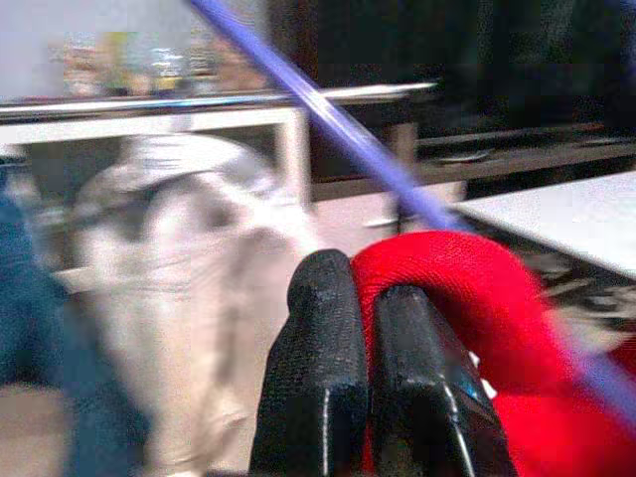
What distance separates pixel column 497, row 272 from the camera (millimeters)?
That's 81 mm.
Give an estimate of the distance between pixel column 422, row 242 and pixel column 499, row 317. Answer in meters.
Around 0.021 m, point to point.
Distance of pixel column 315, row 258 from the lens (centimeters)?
8.2 cm from the camera.
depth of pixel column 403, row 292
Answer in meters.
Its depth is about 0.073 m.
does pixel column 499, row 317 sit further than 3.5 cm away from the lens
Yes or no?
yes
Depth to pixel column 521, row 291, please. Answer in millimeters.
Somewhere near 82 mm.
